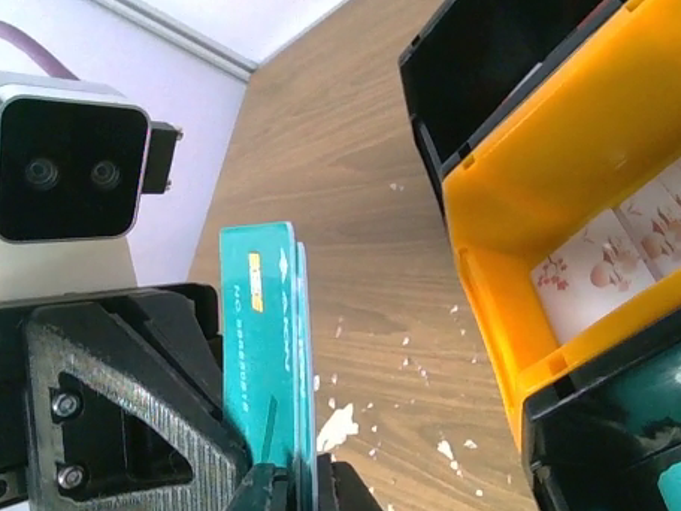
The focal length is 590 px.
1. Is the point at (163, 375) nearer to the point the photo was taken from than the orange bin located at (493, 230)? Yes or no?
Yes.
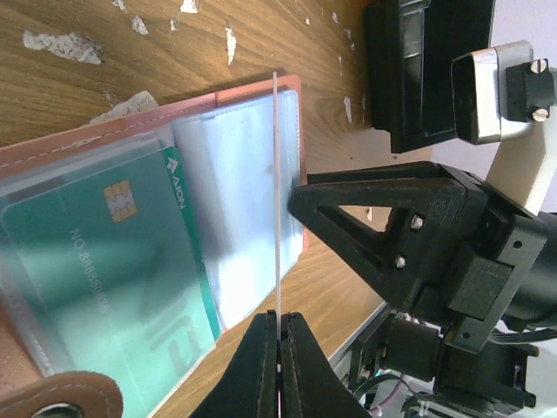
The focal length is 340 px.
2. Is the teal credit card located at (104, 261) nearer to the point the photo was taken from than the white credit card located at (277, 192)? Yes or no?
Yes.
